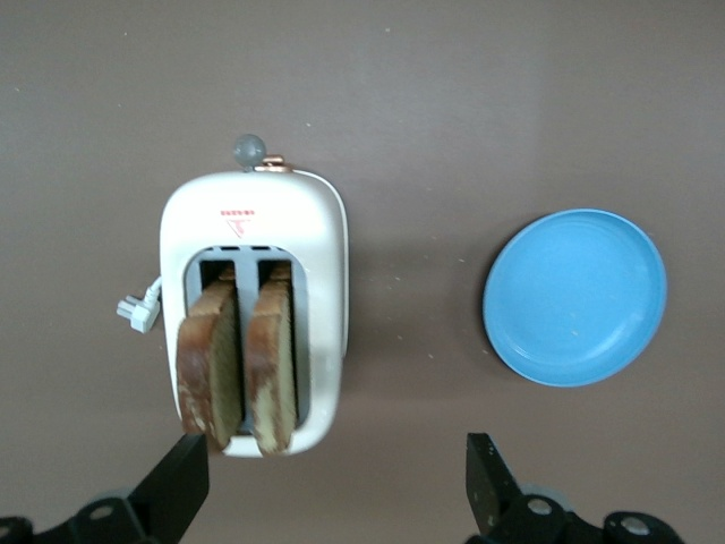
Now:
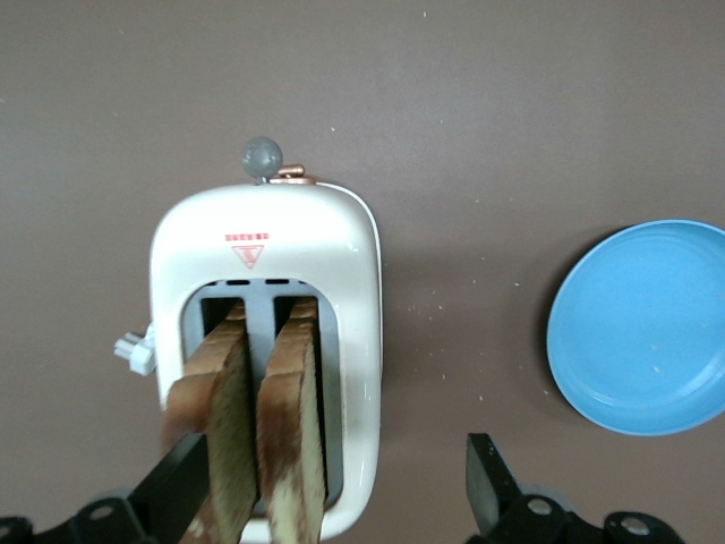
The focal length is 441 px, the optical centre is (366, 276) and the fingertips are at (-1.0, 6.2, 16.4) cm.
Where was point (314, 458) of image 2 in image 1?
[288, 384]
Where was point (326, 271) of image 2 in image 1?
[300, 241]
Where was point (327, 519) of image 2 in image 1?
[296, 435]
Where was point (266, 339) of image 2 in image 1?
[251, 293]
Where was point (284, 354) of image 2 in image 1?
[266, 302]
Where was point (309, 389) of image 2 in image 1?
[285, 330]
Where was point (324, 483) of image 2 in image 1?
[295, 407]
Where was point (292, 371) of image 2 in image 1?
[272, 313]
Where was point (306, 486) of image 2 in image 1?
[281, 401]
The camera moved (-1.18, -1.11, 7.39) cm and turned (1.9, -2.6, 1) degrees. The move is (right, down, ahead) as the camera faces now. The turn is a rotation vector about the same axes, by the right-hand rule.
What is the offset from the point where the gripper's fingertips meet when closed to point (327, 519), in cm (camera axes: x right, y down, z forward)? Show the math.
Same point in image 1: (296, 435)
Lens distortion: small
Corrected for the turn = (296, 435) rotated by (-1.9, 2.6, -1) degrees = (319, 452)
Shift in y = 452 − 519 = -67 px
Pixels from centre = 452 − 276 = 176 px
Depth = (focal length × move down − pixels from centre × move ahead) ÷ shift = (441 × (-1.11) − 176 × 7.39) ÷ (-67) = (-489.51 − 1300.64) ÷ (-67) = -1790.15 ÷ (-67) = 26.7 cm
Right of the camera ≈ -2.4 cm
Down from the camera ≈ 14.9 cm
From the fingertips = (right, down, depth) − fingertips = (-2.4, 14.9, 26.7) − (-1.0, 6.2, 16.4) = (-1.4, 8.7, 10.3) cm
Is that point where the fingertips would close? no
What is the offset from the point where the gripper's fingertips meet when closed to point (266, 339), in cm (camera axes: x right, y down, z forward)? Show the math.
Same point in image 1: (251, 293)
Lens distortion: small
Corrected for the turn = (251, 293) rotated by (-1.9, 2.6, -1) degrees = (272, 309)
Shift in y = 309 − 339 = -30 px
Pixels from centre = 309 − 276 = 33 px
Depth = (focal length × move down − pixels from centre × move ahead) ÷ shift = (441 × (-1.11) − 33 × 7.39) ÷ (-30) = (-489.51 − 243.87) ÷ (-30) = -733.38 ÷ (-30) = 24.4 cm
Right of the camera = (x − centre x) × depth ÷ focal length = (266 − 366) × 24.4 ÷ 441 = -5.5 cm
Down from the camera = (y − centre y) × depth ÷ focal length = (339 − 276) × 24.4 ÷ 441 = 3.5 cm
From the fingertips = (right, down, depth) − fingertips = (-5.5, 3.5, 24.4) − (-1.0, 6.2, 16.4) = (-4.5, -2.7, 8.0) cm
Is that point where the fingertips would close? no
